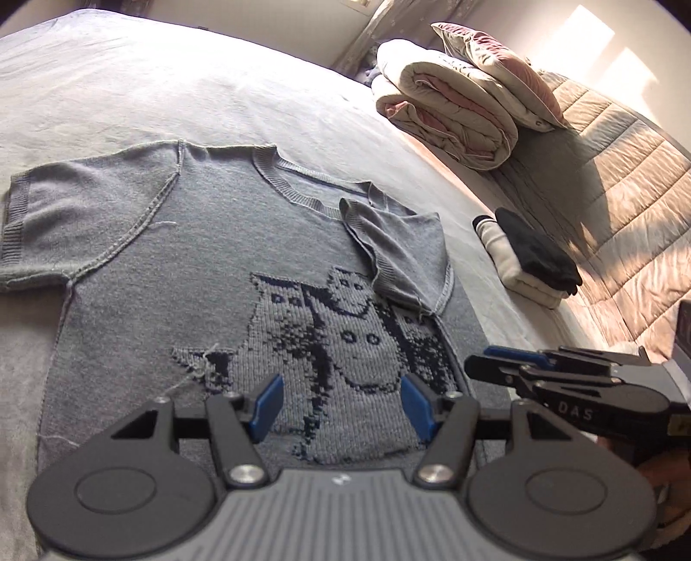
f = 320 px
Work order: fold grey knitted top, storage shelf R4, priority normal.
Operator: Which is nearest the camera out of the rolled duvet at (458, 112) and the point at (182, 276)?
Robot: The point at (182, 276)
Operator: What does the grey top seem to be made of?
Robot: Knitted fabric
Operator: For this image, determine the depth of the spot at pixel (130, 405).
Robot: 139 millimetres
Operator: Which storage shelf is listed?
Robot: Shelf R4
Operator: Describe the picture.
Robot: A grey knitted top with a dark animal pattern lies partly folded on a bed, with bedding and folded clothes behind it and black robotic grippers with blue tips in view.
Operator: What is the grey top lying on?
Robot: It is lying on a bed with a pale sheet.
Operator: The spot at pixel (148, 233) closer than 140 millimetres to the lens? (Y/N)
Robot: N
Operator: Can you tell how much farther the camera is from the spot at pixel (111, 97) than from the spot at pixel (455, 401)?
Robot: 203 millimetres
